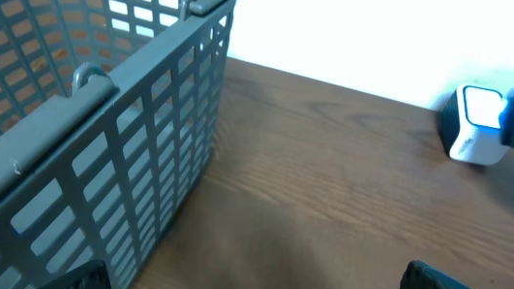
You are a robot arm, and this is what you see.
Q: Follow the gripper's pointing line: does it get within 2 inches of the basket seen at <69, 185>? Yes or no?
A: No.
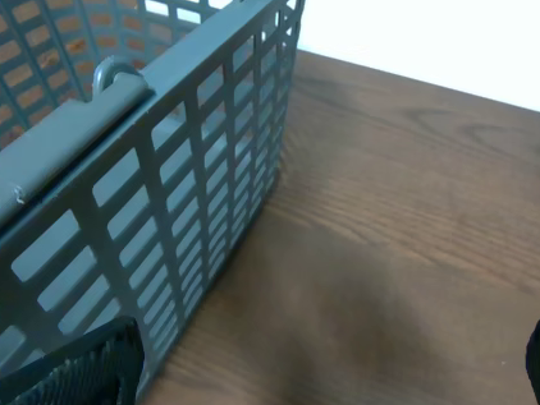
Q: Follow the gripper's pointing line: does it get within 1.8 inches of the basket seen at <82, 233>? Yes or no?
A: No.
